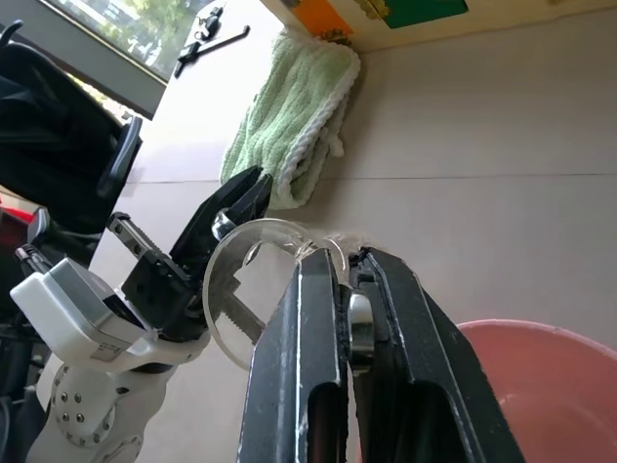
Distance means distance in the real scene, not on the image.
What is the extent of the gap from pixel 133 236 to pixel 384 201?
175 millimetres

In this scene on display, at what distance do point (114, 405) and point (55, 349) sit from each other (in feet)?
0.265

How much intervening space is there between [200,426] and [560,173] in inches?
13.17

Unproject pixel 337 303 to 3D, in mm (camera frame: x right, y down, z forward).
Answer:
(5, 13, 73)

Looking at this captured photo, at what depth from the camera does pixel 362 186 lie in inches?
12.31

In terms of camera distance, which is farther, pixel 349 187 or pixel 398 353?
pixel 349 187

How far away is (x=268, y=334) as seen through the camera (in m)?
0.068

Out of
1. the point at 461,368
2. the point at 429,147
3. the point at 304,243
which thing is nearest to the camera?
the point at 461,368

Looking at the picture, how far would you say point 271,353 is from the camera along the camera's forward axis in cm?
6.5

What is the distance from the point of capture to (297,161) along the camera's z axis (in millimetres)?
318

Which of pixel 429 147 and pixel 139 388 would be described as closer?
pixel 139 388

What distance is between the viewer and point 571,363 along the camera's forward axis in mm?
158

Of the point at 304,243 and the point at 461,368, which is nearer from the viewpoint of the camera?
the point at 461,368

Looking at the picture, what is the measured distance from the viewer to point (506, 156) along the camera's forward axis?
239mm

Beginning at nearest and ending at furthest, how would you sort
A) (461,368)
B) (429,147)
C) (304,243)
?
1. (461,368)
2. (304,243)
3. (429,147)

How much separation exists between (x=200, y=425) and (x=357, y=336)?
33.1 centimetres

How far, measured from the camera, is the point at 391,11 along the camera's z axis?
0.284 m

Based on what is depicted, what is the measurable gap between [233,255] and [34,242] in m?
0.840

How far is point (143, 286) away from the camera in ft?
0.674

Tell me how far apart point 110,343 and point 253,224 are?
8.0 cm

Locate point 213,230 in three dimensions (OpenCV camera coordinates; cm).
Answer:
(-5.0, -0.1, 20.4)

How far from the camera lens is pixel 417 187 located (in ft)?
0.910

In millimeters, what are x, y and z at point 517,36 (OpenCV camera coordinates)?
(137, -127, 254)
